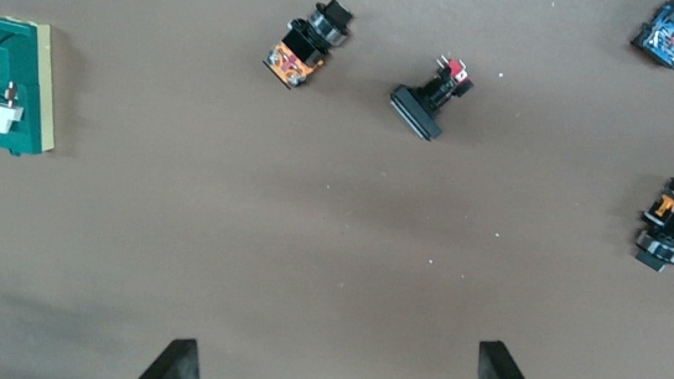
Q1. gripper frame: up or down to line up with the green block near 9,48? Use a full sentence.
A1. In the tool frame, the vertical direction toward the green block near 9,48 is up.

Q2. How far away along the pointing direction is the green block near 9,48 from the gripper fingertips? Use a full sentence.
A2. Along where the gripper points, the separation between its tips and the green block near 9,48 is 257 mm.

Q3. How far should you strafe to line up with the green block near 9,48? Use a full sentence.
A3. Compared with the fingertips, the green block near 9,48 sits off to the side by 289 mm left.

